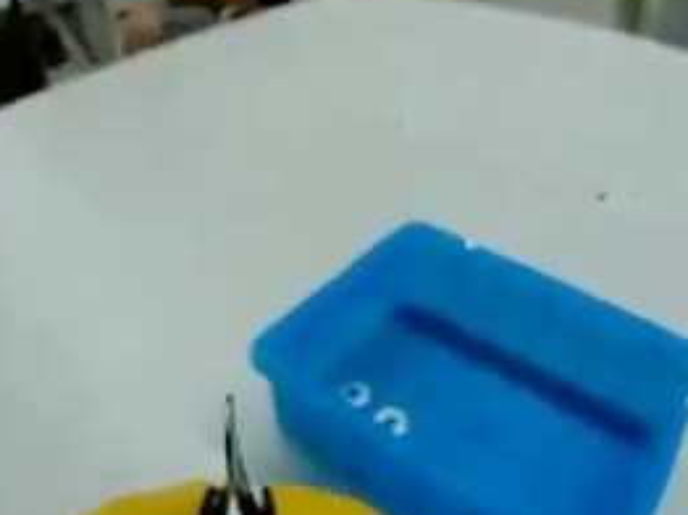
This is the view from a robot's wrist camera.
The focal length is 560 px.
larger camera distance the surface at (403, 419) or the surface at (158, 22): the surface at (158, 22)
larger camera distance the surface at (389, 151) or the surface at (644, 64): the surface at (644, 64)
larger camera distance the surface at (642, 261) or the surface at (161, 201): the surface at (161, 201)
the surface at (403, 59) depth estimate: 26.5 in
